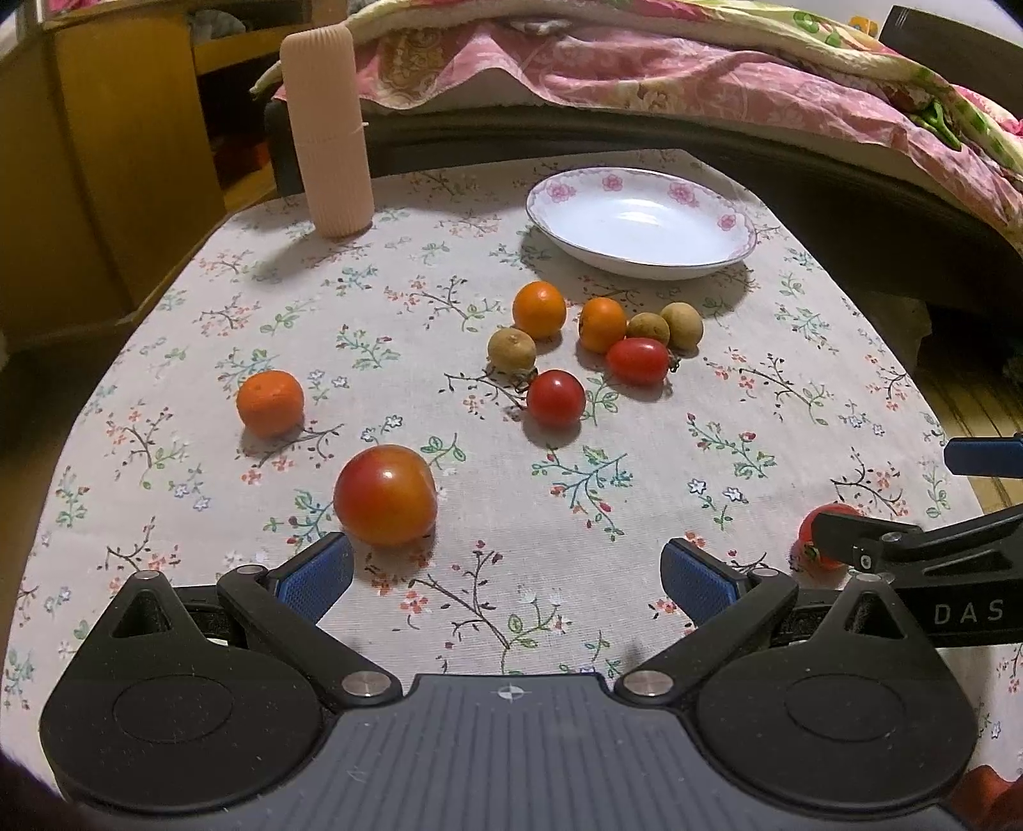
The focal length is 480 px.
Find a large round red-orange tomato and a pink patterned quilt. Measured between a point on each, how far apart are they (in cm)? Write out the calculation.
Large round red-orange tomato: at (385, 494), depth ≈ 17.1 cm
Pink patterned quilt: at (640, 71), depth ≈ 34.8 cm
Gap across the image ≈ 40.4 cm
Depth gap = 34.8 − 17.1 = 17.7 cm
Distance = √(gap across the image² + depth gap²) = √(40.4² + 17.7²) = 44.1 cm
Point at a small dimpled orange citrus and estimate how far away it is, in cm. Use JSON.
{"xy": [270, 403], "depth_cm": 21.4}
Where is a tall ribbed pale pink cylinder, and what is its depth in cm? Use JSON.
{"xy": [328, 132], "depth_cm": 29.5}
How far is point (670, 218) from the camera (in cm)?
36.7
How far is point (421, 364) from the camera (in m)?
0.27
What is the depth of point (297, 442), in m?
0.23
